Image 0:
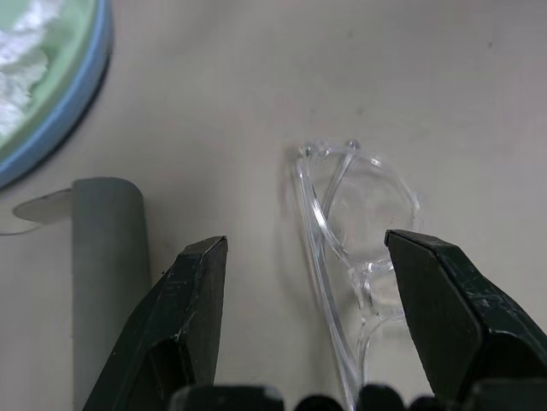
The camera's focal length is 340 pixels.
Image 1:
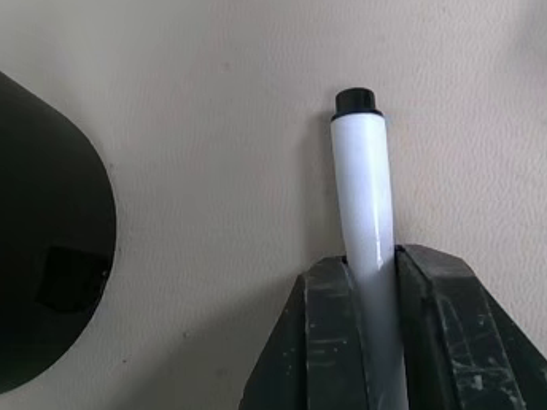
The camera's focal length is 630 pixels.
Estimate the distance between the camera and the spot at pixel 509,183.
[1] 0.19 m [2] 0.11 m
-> 2
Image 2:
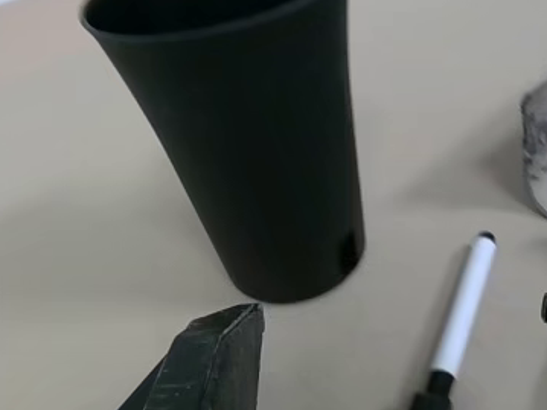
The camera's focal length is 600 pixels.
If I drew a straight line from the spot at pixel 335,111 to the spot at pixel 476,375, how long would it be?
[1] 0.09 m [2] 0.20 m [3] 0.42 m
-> 1
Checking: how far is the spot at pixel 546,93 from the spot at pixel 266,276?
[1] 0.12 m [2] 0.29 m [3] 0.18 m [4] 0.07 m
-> 1
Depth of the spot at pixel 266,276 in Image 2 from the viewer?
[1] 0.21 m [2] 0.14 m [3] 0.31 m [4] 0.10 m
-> 1
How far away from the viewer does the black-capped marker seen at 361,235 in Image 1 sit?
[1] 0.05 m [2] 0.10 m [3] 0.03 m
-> 2
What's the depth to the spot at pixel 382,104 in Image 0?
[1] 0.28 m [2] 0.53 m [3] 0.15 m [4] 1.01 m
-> 3
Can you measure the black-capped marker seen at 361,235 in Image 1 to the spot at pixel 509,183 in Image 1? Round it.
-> 0.03 m
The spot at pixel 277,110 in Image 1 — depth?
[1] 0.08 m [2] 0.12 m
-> 2
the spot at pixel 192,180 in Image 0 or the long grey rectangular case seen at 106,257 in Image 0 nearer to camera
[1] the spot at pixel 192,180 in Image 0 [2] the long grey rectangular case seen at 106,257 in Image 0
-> 2
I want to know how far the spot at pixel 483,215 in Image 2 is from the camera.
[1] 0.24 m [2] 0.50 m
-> 1
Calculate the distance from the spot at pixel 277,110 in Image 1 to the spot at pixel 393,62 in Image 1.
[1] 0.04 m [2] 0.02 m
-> 2
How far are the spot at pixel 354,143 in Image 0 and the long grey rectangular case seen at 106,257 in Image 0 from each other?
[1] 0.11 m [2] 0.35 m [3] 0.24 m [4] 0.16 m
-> 1
